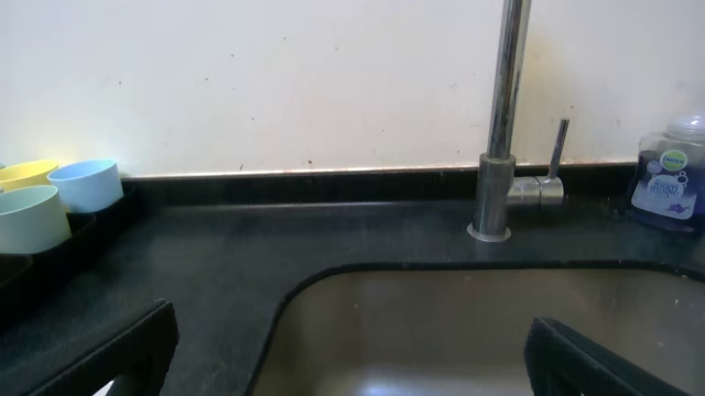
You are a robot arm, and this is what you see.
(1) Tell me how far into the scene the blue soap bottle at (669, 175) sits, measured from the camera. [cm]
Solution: 38.9 cm
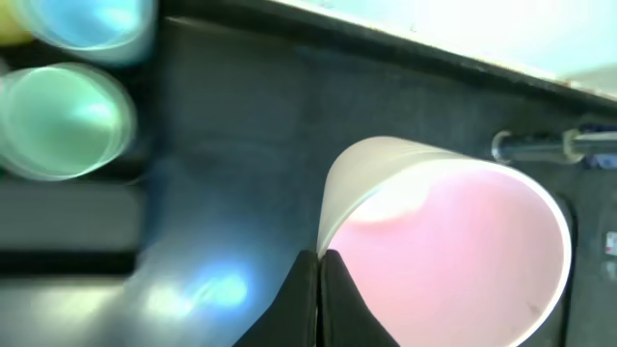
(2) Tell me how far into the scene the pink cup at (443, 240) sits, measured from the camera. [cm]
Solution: 15.3 cm
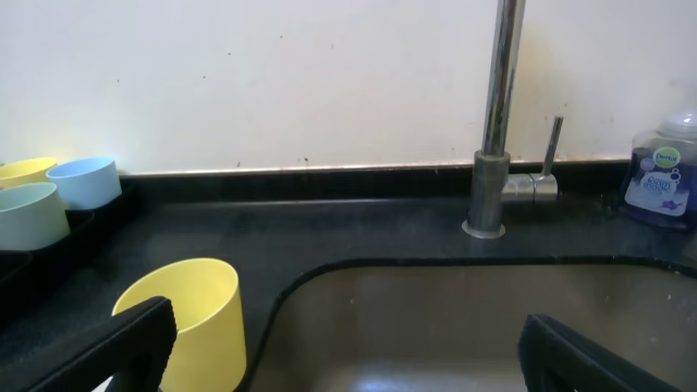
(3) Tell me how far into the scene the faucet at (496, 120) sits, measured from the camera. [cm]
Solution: 36.6 cm
